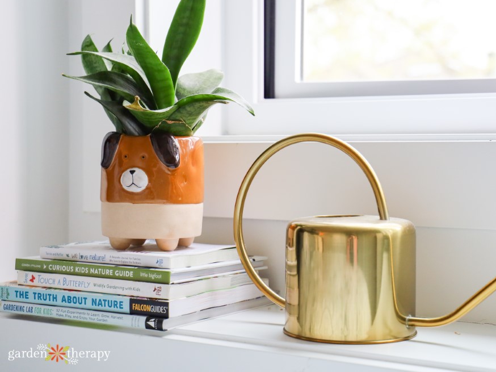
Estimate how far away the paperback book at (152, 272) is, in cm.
171.4
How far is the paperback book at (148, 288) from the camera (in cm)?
171.1
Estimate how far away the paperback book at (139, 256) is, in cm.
173.4
